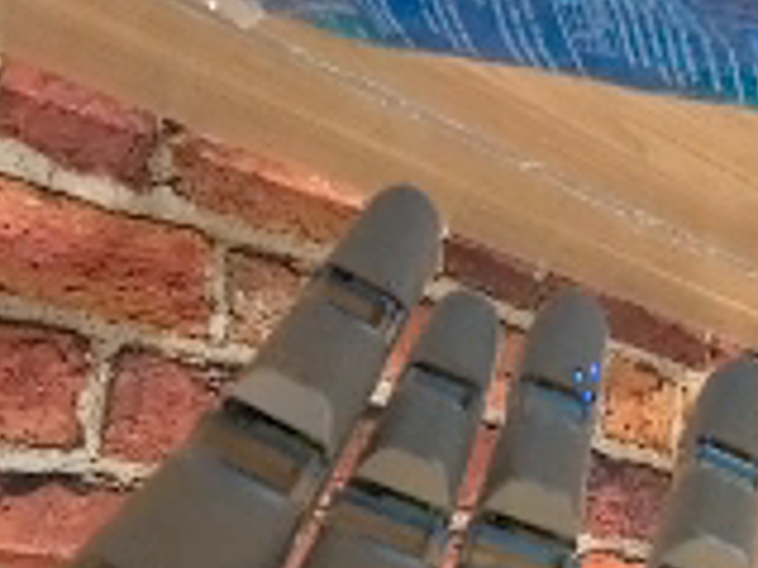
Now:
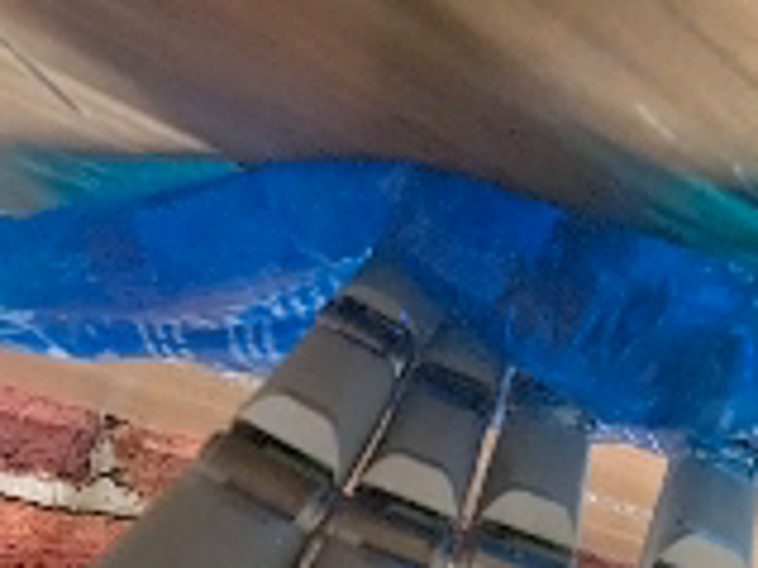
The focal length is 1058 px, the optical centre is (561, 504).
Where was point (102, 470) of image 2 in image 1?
[161, 176]
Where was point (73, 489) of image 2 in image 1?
[134, 193]
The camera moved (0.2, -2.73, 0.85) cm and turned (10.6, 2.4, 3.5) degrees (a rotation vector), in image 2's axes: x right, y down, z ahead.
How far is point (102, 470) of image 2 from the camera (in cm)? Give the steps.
Same point in image 1: (161, 176)
Lens distortion: small, but non-square pixels can throw off triangulation
Estimated depth ≈ 62.3 cm
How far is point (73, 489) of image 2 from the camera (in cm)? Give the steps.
Same point in image 1: (134, 193)
Lens distortion: small, but non-square pixels can throw off triangulation
Estimated depth ≈ 61.1 cm
